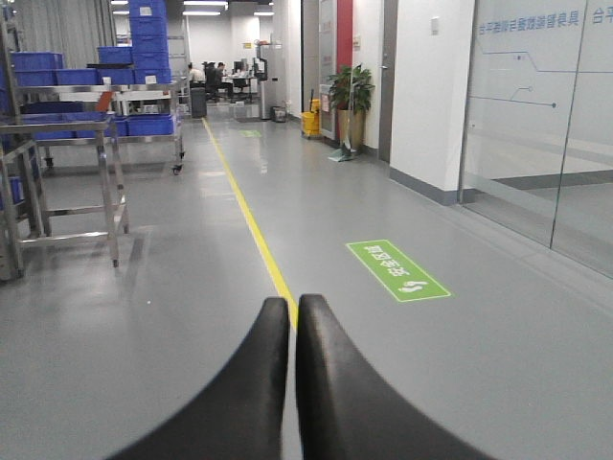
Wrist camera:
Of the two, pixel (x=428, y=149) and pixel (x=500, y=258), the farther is pixel (x=428, y=149).
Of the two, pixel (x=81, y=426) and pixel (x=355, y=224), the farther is pixel (x=355, y=224).
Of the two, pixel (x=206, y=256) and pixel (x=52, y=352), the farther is pixel (x=206, y=256).
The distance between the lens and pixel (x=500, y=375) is 1.60 m.
